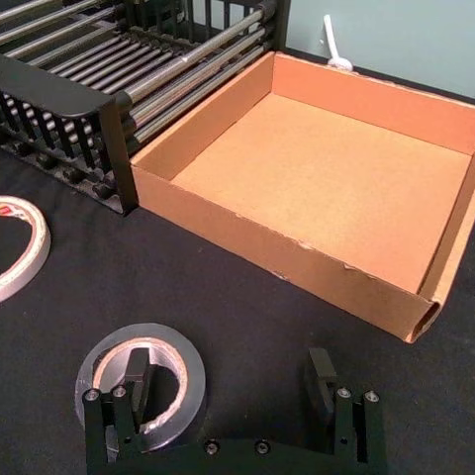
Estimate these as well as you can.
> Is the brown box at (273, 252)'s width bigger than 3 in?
yes
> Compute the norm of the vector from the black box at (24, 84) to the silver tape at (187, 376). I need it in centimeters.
approximately 19 cm
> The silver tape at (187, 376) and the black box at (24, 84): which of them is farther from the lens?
the black box
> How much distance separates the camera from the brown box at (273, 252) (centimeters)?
approximately 23 cm
